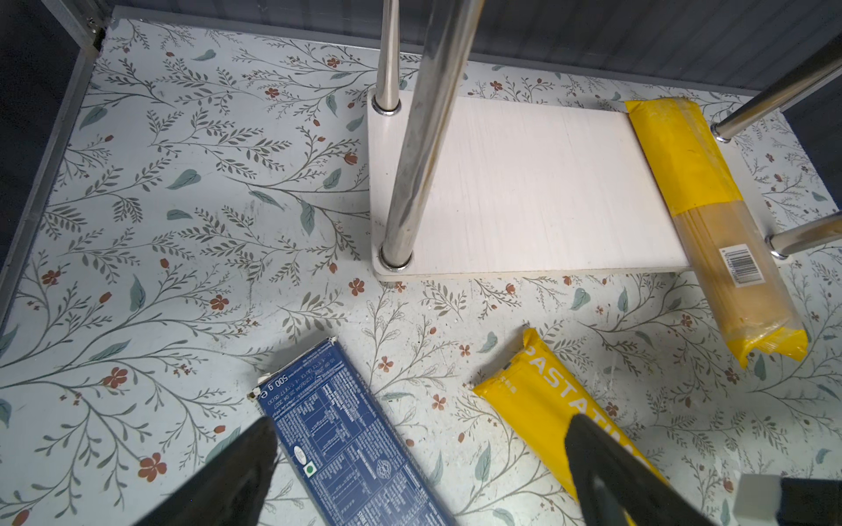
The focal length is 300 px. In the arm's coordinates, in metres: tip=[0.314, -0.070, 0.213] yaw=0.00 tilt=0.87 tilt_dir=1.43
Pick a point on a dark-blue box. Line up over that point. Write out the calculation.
Dark-blue box: at (355, 468)
Going straight down, the gripper lands at: (384, 408)
Error right in the image ≈ -0.022 m
Error up in the image ≈ -0.039 m
Image right, in the arm's axes = (cos(yaw), sin(yaw)) = (cos(0.00), sin(0.00)) = (1.000, 0.000)
Image up, in the arm's axes = (-sin(yaw), cos(yaw)) = (0.000, 1.000)
Move = error right * image right + error up * image up = -0.022 * (1.000, 0.000) + (-0.039) * (0.000, 1.000) = (-0.022, -0.039) m
Target = tip + move = (0.314, -0.070) + (-0.022, -0.039) = (0.292, -0.109) m
Length of the move = sqrt((-0.022)^2 + (-0.039)^2) = 0.045 m
Lined up before the move (within 0.02 m)? 0.045 >= 0.02, so no
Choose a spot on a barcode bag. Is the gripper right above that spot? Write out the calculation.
Barcode bag: at (755, 314)
Going straight down, the gripper lands at: (384, 408)
Error right in the image ≈ 0.345 m
Error up in the image ≈ 0.073 m
Image right, in the arm's axes = (cos(yaw), sin(yaw)) = (cos(0.00), sin(0.00)) = (1.000, 0.000)
Image up, in the arm's axes = (-sin(yaw), cos(yaw)) = (0.000, 1.000)
Move = error right * image right + error up * image up = 0.345 * (1.000, 0.000) + 0.073 * (0.000, 1.000) = (0.345, 0.073) m
Target = tip + move = (0.314, -0.070) + (0.345, 0.073) = (0.659, 0.003) m
Length of the move = sqrt(0.345^2 + 0.073^2) = 0.353 m
Lined up (within 0.02 m)? 0.353 >= 0.02, so no
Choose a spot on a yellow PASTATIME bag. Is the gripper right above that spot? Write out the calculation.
Yellow PASTATIME bag: at (533, 391)
Going straight down, the gripper lands at: (384, 408)
Error right in the image ≈ 0.140 m
Error up in the image ≈ 0.012 m
Image right, in the arm's axes = (cos(yaw), sin(yaw)) = (cos(0.00), sin(0.00)) = (1.000, 0.000)
Image up, in the arm's axes = (-sin(yaw), cos(yaw)) = (0.000, 1.000)
Move = error right * image right + error up * image up = 0.140 * (1.000, 0.000) + 0.012 * (0.000, 1.000) = (0.140, 0.012) m
Target = tip + move = (0.314, -0.070) + (0.140, 0.012) = (0.454, -0.058) m
Length of the move = sqrt(0.140^2 + 0.012^2) = 0.141 m
Lined up (within 0.02 m)? 0.141 >= 0.02, so no
